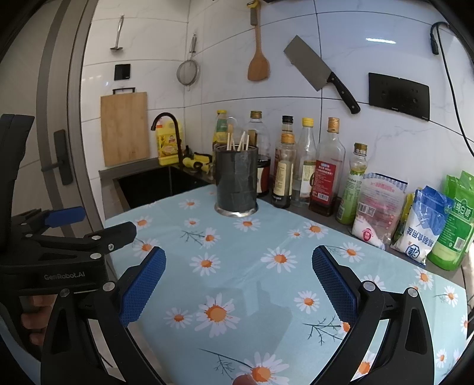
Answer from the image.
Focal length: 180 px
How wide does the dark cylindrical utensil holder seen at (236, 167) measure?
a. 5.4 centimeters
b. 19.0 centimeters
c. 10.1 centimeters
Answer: c
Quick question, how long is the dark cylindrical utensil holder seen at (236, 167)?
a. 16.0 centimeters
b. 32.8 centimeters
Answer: a
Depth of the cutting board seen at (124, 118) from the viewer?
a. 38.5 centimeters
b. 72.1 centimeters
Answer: b
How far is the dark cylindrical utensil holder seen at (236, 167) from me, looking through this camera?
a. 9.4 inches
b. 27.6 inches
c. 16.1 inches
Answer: c
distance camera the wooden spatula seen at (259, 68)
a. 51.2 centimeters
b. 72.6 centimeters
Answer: a
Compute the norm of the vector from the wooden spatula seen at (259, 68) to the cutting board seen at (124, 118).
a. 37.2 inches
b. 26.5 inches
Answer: b
